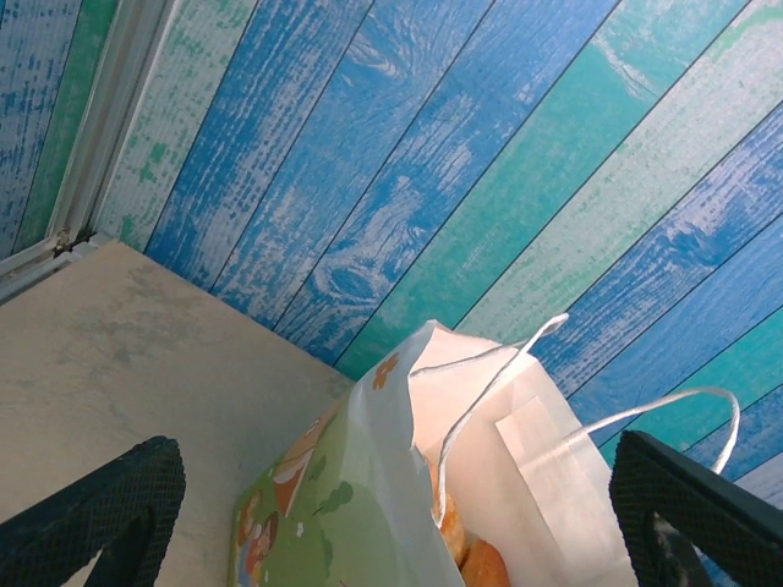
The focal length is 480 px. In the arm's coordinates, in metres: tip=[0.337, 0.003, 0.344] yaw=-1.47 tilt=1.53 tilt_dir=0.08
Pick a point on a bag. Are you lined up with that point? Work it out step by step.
Bag: at (367, 489)
Spot straight below the gripper: below the image
Error right in the image ≈ 0.067 m
Error up in the image ≈ 0.107 m
Image right, in the arm's axes = (cos(yaw), sin(yaw)) = (cos(-1.47), sin(-1.47)) = (0.101, -0.995)
Image up, in the arm's axes = (-sin(yaw), cos(yaw)) = (0.995, 0.101)
Move = error right × image right + error up × image up = 0.067 × (0.101, -0.995) + 0.107 × (0.995, 0.101) = (0.113, -0.056) m
Target = tip + move = (0.337, 0.003) + (0.113, -0.056) = (0.450, -0.053) m
Distance to move = √(0.113² + (-0.056)²) = 0.126 m
Lined up (within 0.02 m)? 0.126 ≥ 0.02, so no
